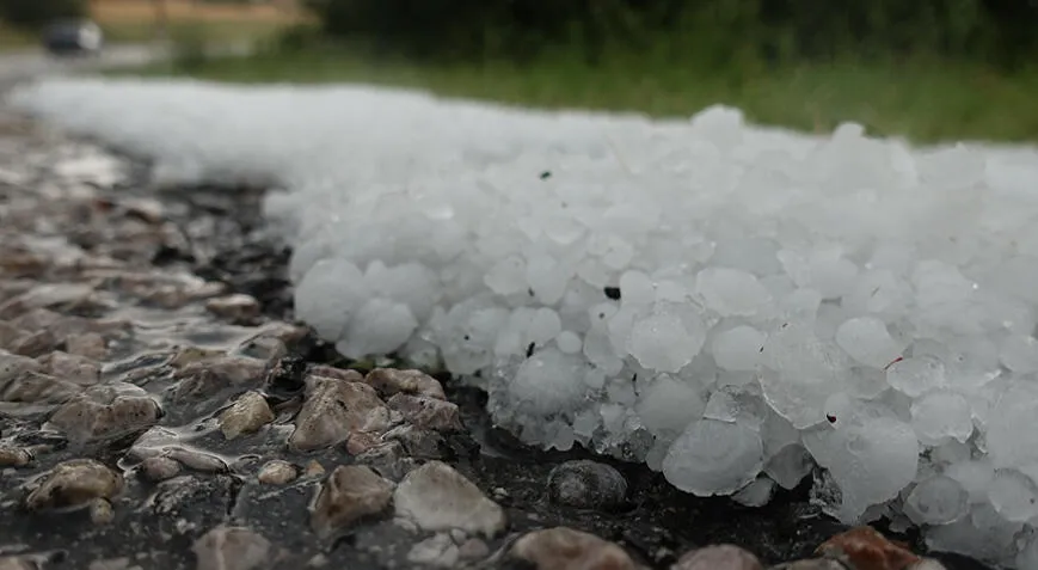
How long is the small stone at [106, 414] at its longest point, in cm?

Around 1.5 cm, longest side.

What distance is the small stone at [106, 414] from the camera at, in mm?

That's 165 mm.

